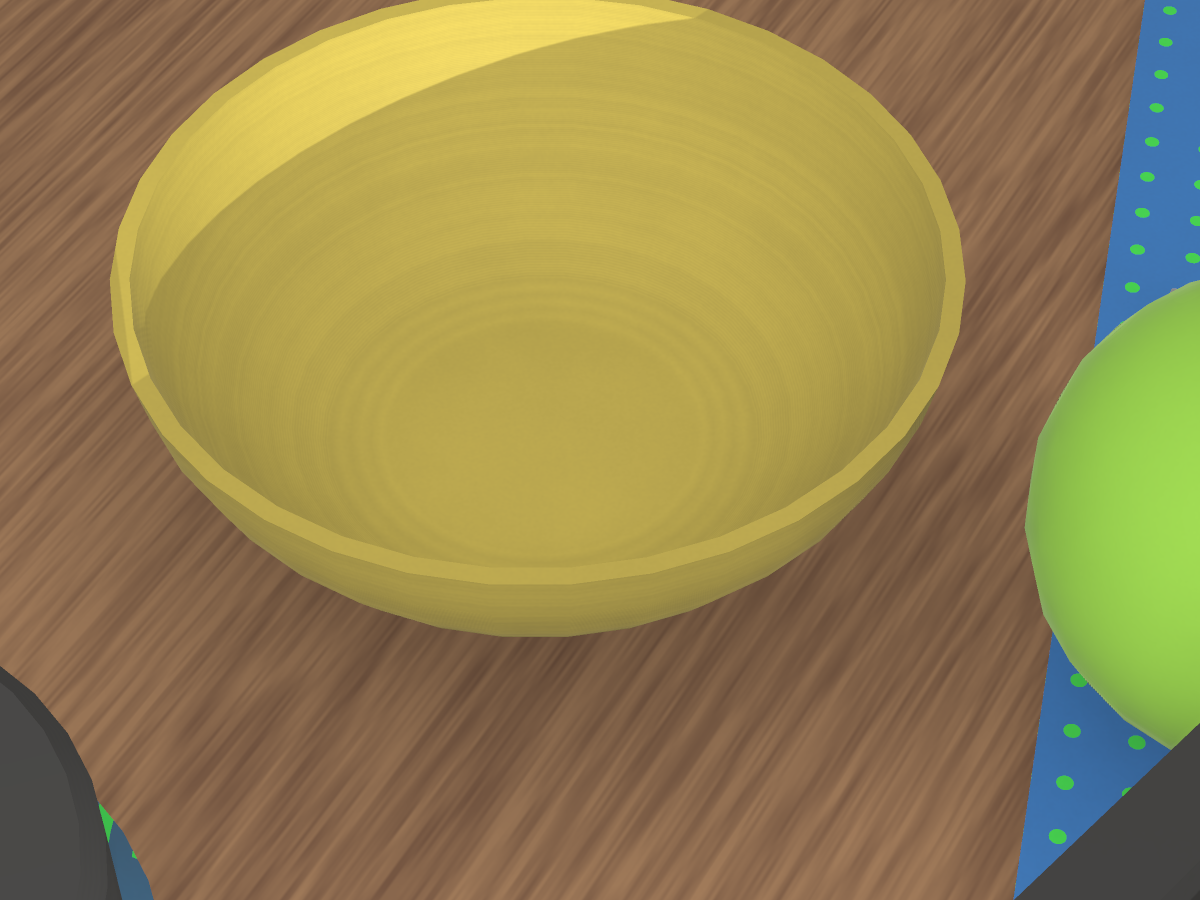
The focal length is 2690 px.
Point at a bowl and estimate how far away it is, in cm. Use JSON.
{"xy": [538, 307], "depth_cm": 46.4}
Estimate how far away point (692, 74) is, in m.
0.46
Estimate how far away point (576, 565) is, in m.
0.43
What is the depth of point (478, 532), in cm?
43.1
